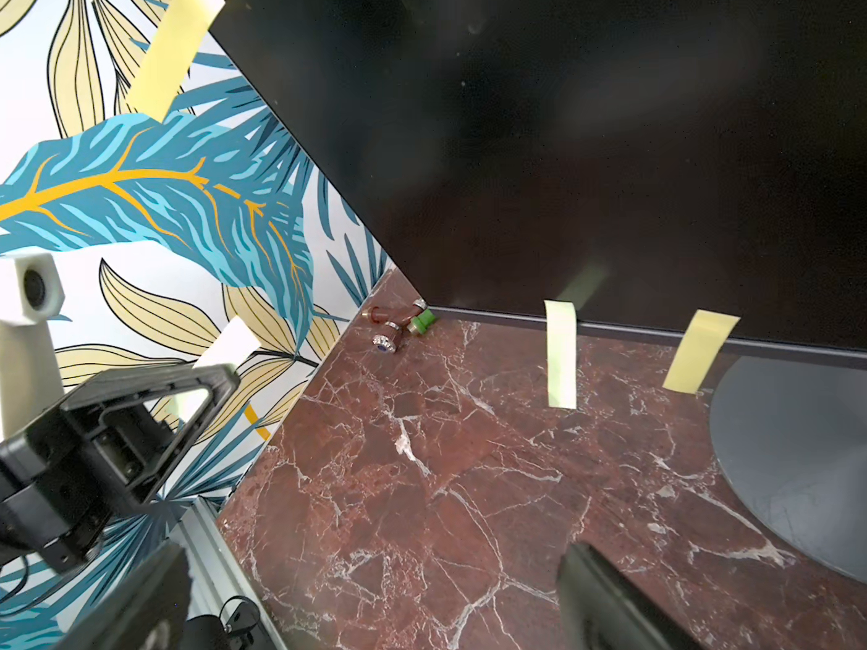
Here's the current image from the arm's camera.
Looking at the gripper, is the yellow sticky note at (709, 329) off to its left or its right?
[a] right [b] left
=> a
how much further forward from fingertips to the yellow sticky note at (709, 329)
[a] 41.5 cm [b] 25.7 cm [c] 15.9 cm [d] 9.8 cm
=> c
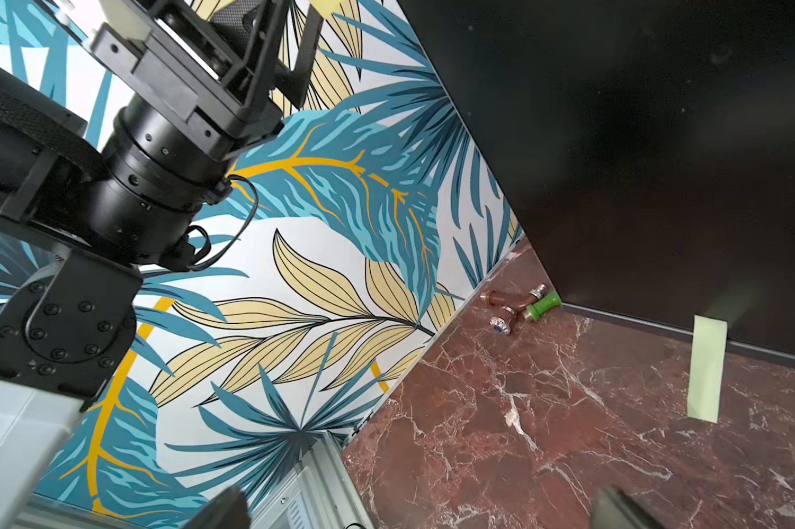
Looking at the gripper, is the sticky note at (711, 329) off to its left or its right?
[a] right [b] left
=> a
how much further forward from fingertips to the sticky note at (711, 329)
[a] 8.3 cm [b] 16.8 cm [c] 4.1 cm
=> b
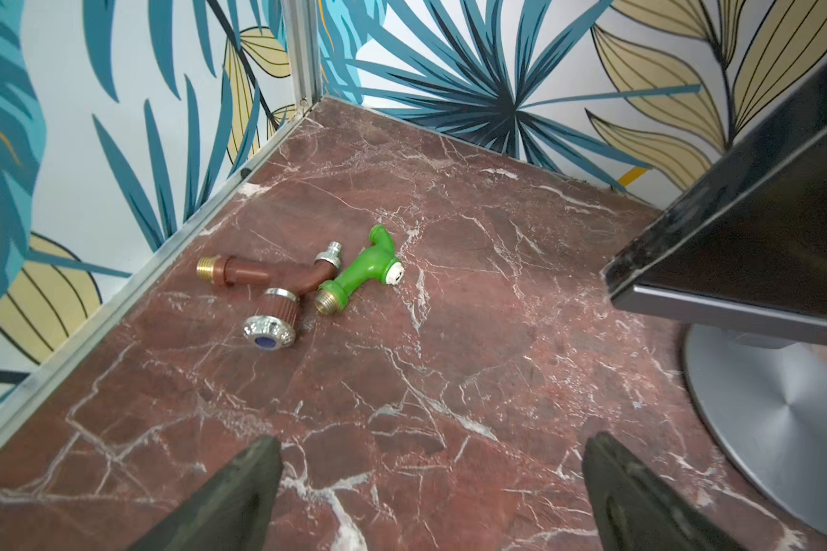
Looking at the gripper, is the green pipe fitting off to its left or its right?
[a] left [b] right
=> a
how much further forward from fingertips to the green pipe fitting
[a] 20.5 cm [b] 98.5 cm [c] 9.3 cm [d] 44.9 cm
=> a
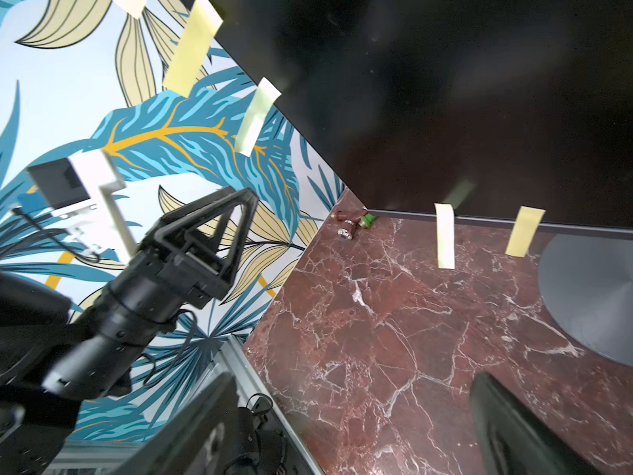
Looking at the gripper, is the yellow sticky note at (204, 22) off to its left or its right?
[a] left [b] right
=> a
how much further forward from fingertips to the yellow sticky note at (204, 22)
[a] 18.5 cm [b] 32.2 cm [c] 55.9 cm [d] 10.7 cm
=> a
